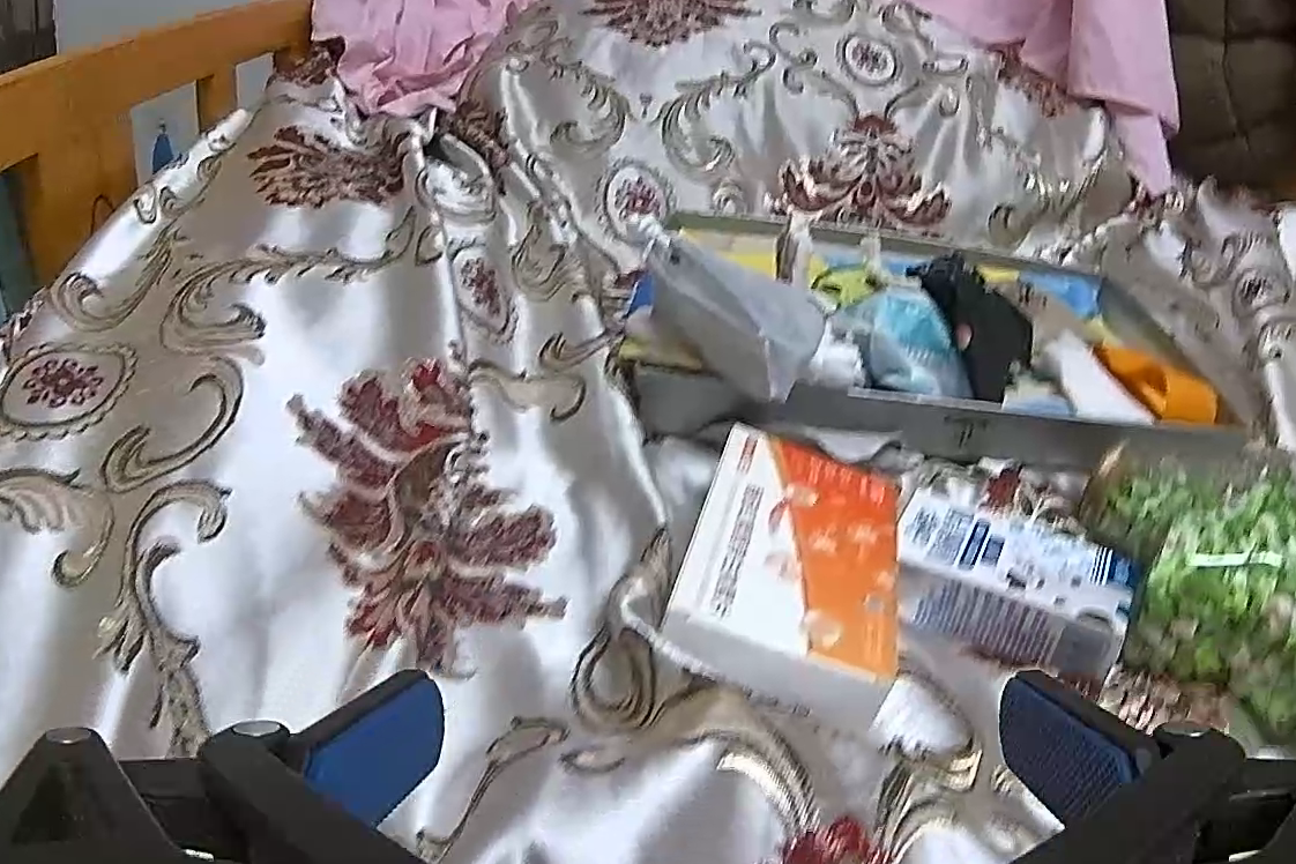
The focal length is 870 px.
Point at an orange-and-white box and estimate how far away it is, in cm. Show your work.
Location: (784, 594)
Endpoints: (692, 539), (897, 614)
Apparent size = sqrt((897 - 692)**2 + (614 - 539)**2) = 218 px
Physical size ~ 7.4 cm
Distance from the camera = focal length * physical size / apparent size = 870 * 7.4 / 218 = 29.5 cm
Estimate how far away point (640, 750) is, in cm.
20.4
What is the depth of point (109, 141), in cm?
44.9
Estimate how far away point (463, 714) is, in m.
0.256
